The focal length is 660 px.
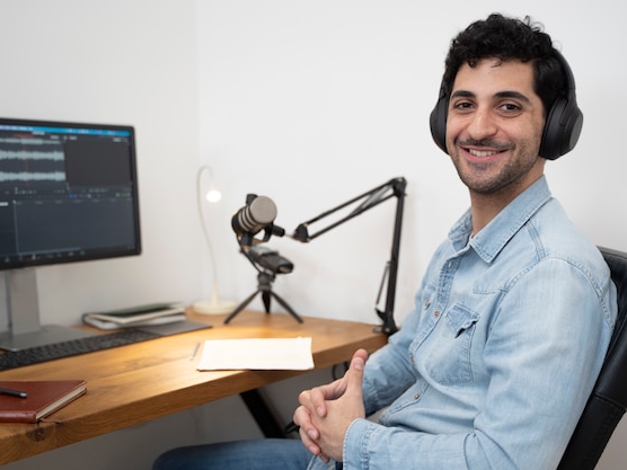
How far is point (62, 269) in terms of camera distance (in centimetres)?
189

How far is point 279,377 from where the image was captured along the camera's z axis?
1.43 m

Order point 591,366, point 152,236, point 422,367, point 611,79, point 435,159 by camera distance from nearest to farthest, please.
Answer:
point 591,366
point 422,367
point 611,79
point 435,159
point 152,236

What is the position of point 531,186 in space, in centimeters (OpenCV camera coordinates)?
(37, -8, 112)

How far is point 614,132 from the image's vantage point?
4.78 feet

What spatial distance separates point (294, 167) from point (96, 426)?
1121 mm

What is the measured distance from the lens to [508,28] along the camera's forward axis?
45.5 inches

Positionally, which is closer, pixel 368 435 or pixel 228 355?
pixel 368 435

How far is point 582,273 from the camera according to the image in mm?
940

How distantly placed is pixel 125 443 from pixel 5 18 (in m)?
1.27

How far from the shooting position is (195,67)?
2.26 meters

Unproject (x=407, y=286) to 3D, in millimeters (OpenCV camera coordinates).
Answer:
(265, 146, 1847)

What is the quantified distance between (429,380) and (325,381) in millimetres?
932

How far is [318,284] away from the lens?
2.04m

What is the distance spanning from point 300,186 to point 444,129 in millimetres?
824

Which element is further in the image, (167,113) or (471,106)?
(167,113)

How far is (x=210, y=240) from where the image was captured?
2303 millimetres

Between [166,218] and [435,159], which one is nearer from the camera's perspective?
[435,159]

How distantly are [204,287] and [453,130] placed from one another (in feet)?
4.37

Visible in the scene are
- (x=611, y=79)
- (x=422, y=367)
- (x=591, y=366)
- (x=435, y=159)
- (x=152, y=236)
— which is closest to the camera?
(x=591, y=366)

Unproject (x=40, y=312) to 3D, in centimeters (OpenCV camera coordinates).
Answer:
(-76, 22, 183)

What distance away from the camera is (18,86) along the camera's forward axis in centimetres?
176

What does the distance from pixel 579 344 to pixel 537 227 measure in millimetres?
238
